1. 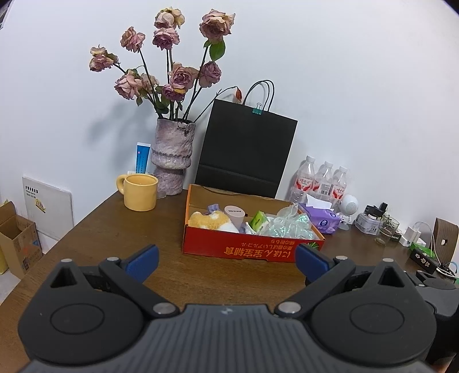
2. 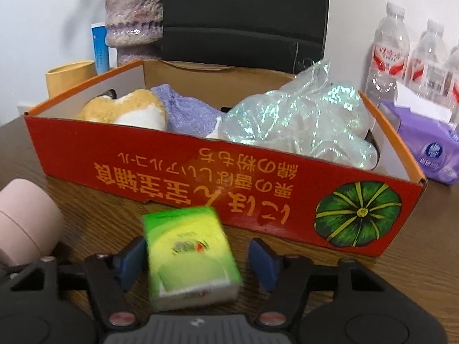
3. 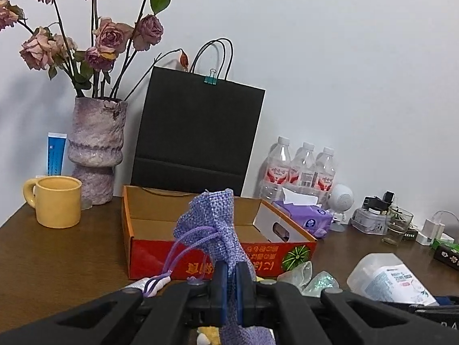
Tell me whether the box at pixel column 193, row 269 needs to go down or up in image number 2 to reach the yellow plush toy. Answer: Up
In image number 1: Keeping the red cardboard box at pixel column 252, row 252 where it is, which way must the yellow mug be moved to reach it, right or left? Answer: Right
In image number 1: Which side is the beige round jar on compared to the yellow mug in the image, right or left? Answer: Right
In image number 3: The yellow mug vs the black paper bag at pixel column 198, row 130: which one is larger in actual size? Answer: The black paper bag
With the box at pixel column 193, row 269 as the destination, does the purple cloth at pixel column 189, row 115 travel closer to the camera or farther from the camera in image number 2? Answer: Closer
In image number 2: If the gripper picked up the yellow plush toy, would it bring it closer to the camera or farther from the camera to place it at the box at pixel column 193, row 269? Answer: Closer
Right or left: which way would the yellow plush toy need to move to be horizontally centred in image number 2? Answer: Right
